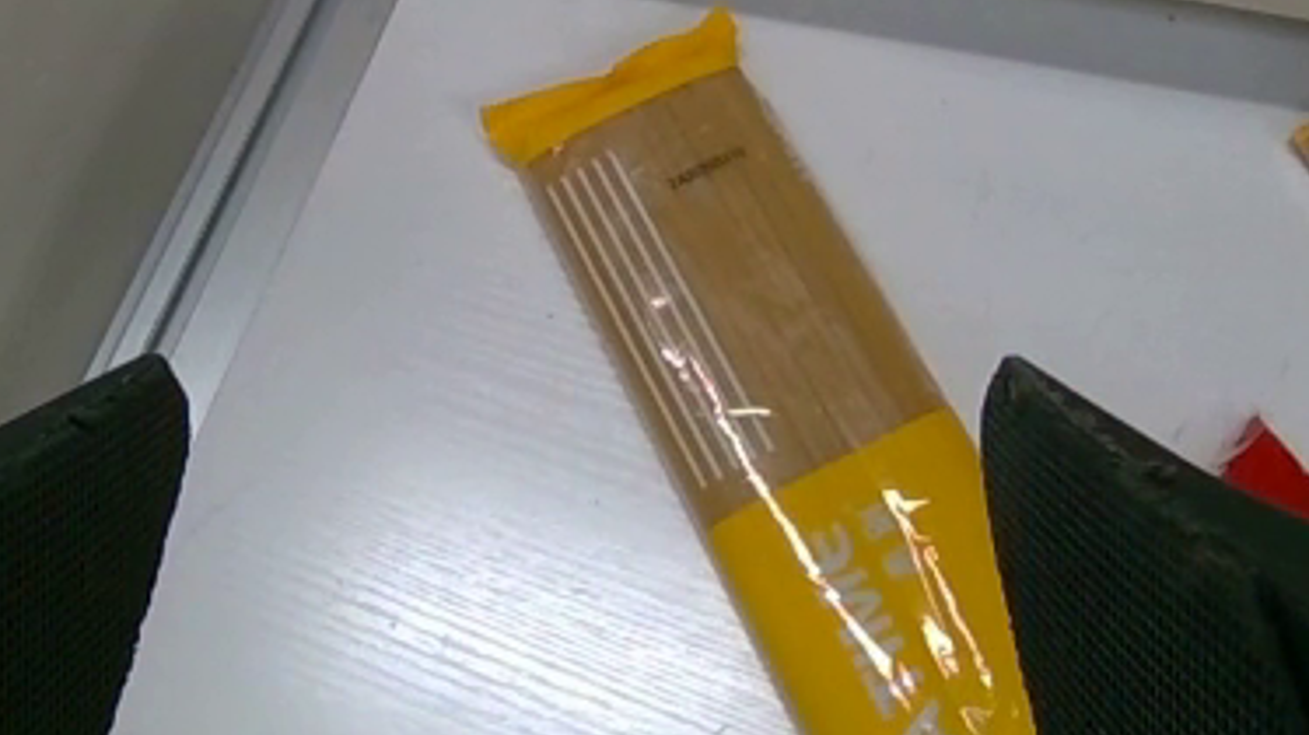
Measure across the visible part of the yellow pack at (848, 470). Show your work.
True size ≈ 8.0 cm
Endpoints: (710, 542), (953, 417)
Apparent size = √((953 - 710)² + (542 - 417)²) = 273 px
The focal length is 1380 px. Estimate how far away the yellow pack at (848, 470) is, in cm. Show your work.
Depth = focal length × true size / apparent size = 1380 × 8.0 / 273 = 40.4 cm
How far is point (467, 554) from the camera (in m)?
0.408
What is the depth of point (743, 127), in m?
0.439
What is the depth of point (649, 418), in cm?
41.2
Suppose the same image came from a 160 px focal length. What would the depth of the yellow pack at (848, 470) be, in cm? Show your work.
Depth = focal length × true size / apparent size = 160 × 8.0 / 273 = 4.7 cm
